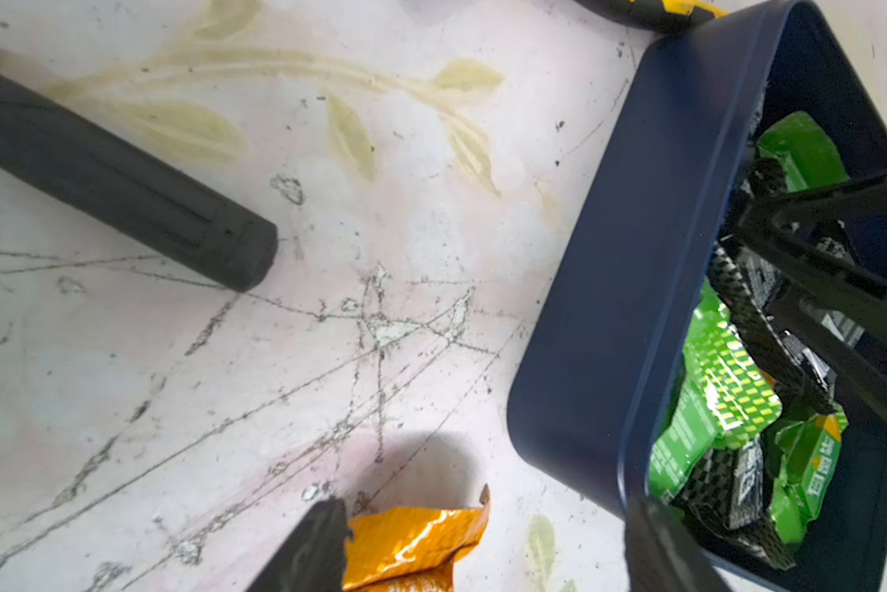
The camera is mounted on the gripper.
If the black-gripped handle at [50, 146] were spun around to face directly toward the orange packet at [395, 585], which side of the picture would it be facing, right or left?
right

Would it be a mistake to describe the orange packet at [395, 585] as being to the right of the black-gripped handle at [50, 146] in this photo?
no

